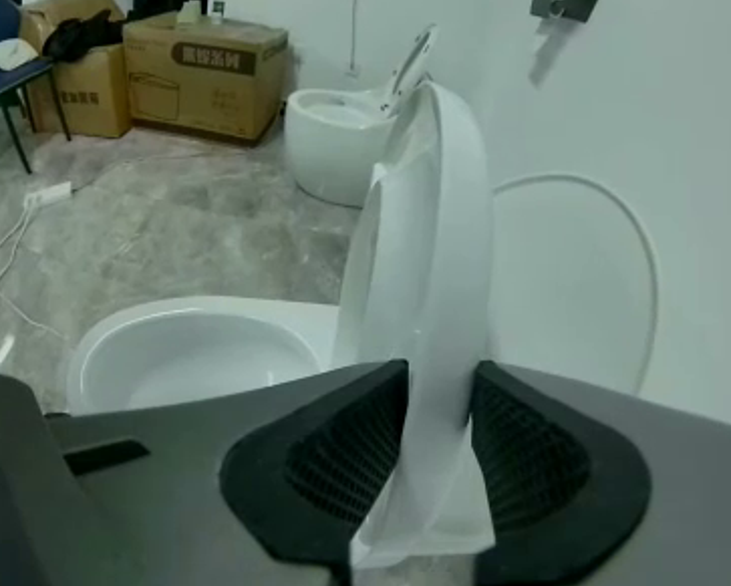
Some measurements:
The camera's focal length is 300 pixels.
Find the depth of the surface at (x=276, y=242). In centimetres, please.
119.4 centimetres
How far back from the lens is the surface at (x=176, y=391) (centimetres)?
57.0 centimetres
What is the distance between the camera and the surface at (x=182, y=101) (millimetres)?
1302 millimetres
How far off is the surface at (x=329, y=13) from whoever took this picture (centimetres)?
128.9 centimetres
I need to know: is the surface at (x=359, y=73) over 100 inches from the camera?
no
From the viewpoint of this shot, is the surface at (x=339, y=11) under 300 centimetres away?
yes
